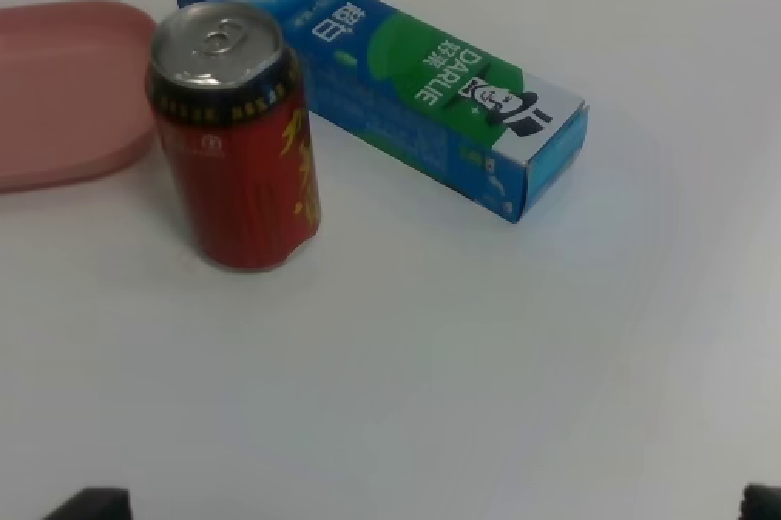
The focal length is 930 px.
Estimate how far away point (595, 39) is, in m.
0.576
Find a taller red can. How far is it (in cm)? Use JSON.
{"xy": [238, 136], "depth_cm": 39.0}
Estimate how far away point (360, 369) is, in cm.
43.0
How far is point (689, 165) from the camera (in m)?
0.509
